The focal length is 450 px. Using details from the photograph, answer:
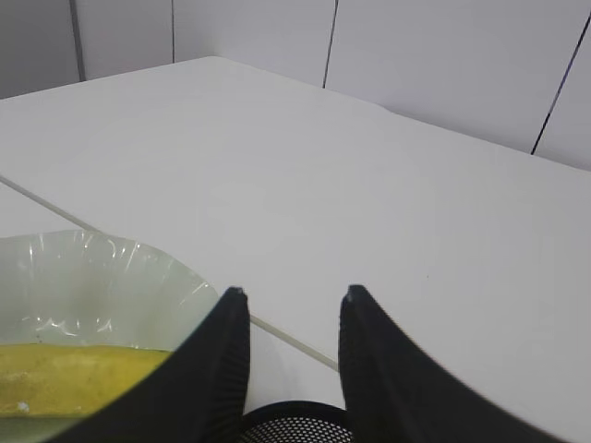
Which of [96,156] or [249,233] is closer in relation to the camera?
[249,233]

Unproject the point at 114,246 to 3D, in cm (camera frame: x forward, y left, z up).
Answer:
(33.4, 13.4, -3.2)

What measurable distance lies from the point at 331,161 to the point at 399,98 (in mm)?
310

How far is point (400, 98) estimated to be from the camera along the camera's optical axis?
2.810 ft

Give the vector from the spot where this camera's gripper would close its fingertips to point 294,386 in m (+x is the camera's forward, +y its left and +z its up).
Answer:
(0.187, 0.001, -0.098)

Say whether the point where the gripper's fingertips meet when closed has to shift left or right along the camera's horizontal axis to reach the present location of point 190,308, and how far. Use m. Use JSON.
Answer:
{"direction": "left", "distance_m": 0.070}

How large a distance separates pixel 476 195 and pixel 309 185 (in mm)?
219

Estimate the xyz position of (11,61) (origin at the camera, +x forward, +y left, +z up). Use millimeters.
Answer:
(1182, 739, 369)

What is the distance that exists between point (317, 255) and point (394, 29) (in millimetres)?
546

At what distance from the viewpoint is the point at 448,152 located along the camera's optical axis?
27.59 inches

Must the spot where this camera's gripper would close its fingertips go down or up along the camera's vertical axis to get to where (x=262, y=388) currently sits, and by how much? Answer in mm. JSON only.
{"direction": "down", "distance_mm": 98}

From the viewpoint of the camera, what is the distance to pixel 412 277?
16.75 inches

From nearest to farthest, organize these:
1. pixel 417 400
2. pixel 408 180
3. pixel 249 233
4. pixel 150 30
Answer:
pixel 417 400 < pixel 249 233 < pixel 408 180 < pixel 150 30

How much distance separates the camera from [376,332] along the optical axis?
0.091m

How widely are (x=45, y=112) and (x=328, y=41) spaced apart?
0.518 meters

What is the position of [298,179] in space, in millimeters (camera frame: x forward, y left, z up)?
(569, -2, 31)

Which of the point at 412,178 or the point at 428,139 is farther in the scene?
the point at 428,139

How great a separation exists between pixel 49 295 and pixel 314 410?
22.9cm

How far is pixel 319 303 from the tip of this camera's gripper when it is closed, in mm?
267

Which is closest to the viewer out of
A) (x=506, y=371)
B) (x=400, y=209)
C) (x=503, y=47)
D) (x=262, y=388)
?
(x=262, y=388)

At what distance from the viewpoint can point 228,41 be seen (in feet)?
3.328

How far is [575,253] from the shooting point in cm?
49.4

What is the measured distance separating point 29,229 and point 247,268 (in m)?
0.204

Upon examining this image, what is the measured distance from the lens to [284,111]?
0.780 m

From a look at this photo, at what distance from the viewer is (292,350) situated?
334 mm

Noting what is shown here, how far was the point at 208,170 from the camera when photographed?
0.559 meters

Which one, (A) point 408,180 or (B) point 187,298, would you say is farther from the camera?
(A) point 408,180
